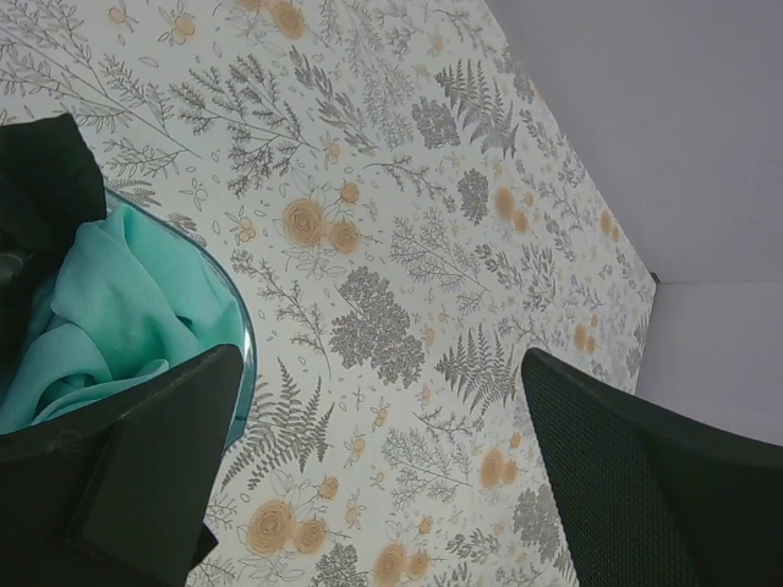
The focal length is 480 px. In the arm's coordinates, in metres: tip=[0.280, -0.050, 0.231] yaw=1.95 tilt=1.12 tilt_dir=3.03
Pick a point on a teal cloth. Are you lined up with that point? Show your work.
Teal cloth: pixel (135, 305)
Where the gripper would land if it went straight down: (142, 334)
Offset right in the picture ≈ -0.045 m
Offset up in the picture ≈ 0.016 m
Picture right, in the arm's axes = (cos(yaw), sin(yaw)) = (cos(1.95), sin(1.95)) = (-0.370, 0.929)
Picture up, in the arm's axes = (-sin(yaw), cos(yaw)) = (-0.929, -0.370)
Move = offset right * picture right + offset up * picture up = -0.045 * (-0.370, 0.929) + 0.016 * (-0.929, -0.370) = (0.002, -0.048) m
Target = tip + move = (0.280, -0.050) + (0.002, -0.048) = (0.282, -0.098) m
Distance to move = sqrt(0.002^2 + (-0.048)^2) = 0.048 m
Lined up (within 0.02 m)? 0.048 >= 0.02, so no
